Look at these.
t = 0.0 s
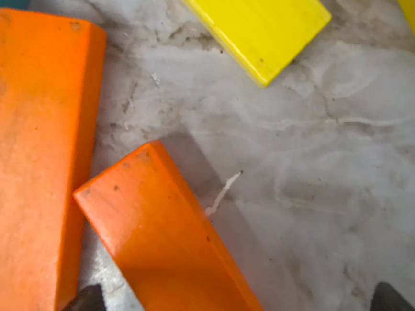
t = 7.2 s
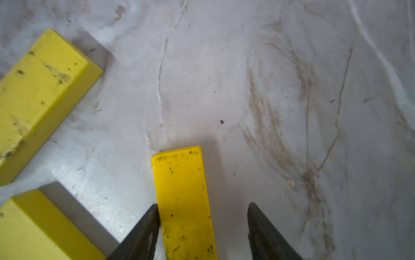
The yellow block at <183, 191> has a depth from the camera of 8 cm.
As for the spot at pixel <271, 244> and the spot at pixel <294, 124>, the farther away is the spot at pixel <294, 124>.
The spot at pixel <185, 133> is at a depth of 10 cm.
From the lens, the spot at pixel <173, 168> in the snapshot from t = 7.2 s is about 8 cm away.
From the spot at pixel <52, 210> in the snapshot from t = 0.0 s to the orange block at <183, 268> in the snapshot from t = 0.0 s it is 4 cm.
